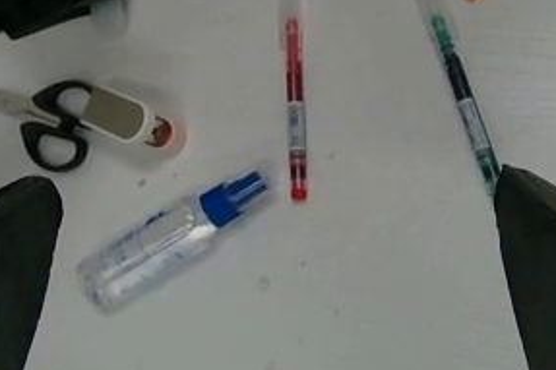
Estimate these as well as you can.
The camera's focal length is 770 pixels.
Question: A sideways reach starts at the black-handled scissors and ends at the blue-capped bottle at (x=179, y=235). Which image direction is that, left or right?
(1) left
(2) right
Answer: 2

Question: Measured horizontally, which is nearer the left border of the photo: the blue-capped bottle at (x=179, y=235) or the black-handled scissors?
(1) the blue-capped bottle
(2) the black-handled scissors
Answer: 2

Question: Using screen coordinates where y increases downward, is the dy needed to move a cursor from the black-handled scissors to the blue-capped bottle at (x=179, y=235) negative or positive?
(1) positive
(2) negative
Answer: 1

